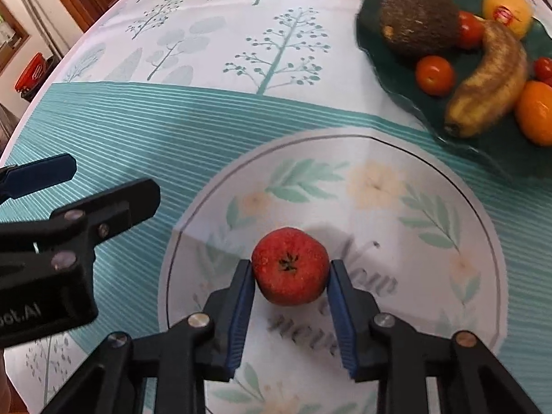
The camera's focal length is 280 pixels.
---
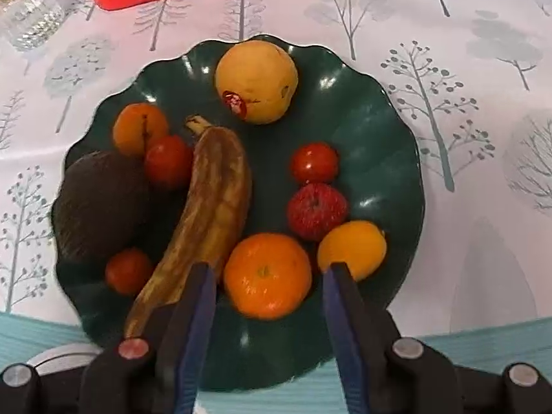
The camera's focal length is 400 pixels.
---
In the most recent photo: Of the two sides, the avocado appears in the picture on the left.
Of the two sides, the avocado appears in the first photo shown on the right.
